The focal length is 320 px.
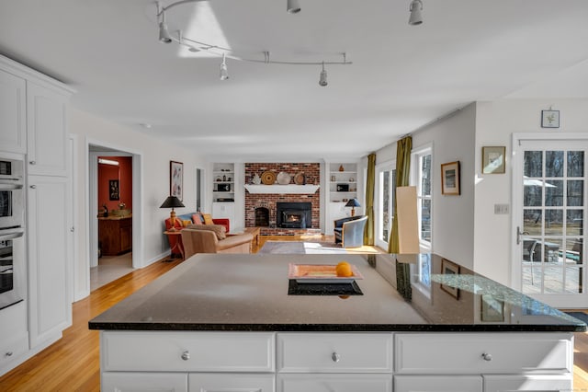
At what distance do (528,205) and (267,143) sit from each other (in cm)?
455

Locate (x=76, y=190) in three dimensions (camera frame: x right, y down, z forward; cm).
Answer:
(-266, -6, 396)

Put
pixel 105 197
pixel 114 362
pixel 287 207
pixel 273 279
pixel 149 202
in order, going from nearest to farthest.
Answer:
1. pixel 114 362
2. pixel 273 279
3. pixel 149 202
4. pixel 105 197
5. pixel 287 207

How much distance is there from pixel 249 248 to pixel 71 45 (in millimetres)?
4320

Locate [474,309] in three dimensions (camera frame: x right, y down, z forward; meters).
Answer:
(0.73, 0.46, 1.30)

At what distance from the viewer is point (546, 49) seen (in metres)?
2.26

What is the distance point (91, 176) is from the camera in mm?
5605

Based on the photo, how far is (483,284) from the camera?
1.65 meters

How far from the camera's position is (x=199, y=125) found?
4918mm

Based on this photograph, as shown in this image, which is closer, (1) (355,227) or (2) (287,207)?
(1) (355,227)

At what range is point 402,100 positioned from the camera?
3508 millimetres

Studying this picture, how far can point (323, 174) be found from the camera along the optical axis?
10.0m

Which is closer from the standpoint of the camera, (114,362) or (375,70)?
(114,362)

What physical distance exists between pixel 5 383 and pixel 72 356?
0.42 meters

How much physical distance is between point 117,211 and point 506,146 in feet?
22.2

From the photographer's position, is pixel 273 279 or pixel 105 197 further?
pixel 105 197

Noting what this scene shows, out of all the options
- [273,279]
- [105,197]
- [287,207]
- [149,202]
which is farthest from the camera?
[287,207]

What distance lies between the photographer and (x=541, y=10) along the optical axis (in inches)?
69.2

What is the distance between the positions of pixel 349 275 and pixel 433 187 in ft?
11.5

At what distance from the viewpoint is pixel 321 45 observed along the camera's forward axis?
2.18 m

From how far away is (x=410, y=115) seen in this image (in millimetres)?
4188

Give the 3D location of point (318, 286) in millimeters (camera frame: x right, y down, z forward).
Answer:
(121, 449, 1606)

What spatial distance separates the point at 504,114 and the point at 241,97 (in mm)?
2879
